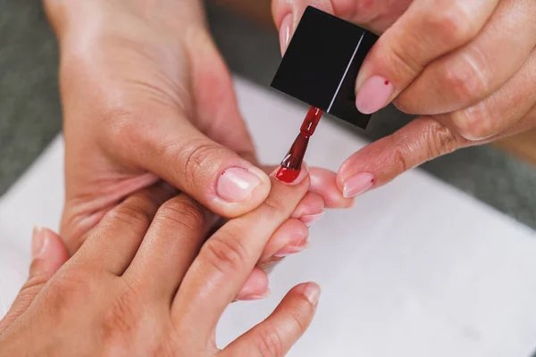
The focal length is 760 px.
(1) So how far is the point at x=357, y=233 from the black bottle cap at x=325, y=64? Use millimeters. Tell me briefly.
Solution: About 107 mm.
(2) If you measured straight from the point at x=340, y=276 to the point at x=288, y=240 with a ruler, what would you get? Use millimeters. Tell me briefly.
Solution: Roughly 67 mm.
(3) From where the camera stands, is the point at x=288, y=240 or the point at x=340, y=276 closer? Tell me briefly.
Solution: the point at x=288, y=240
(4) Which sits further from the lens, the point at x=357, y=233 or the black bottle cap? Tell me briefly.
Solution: The point at x=357, y=233 is further.
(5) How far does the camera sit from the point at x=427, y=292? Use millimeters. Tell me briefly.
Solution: I'd estimate 290 mm.
